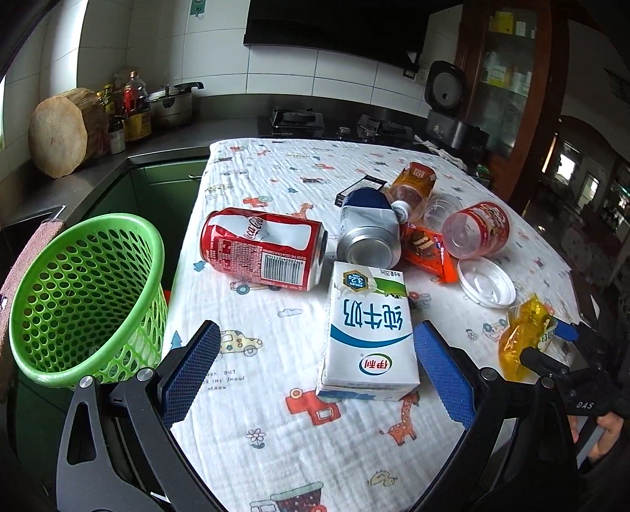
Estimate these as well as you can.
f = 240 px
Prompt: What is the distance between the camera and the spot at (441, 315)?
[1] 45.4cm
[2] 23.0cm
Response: 2

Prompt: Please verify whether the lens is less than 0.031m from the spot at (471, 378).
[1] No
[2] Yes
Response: 1

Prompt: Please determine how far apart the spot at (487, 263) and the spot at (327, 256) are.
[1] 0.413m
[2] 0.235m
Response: 2

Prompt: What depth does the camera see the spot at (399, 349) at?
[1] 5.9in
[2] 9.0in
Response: 1

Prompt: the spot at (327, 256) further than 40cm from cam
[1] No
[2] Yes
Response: 1

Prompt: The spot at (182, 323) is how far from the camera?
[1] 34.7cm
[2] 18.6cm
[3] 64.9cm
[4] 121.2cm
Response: 2

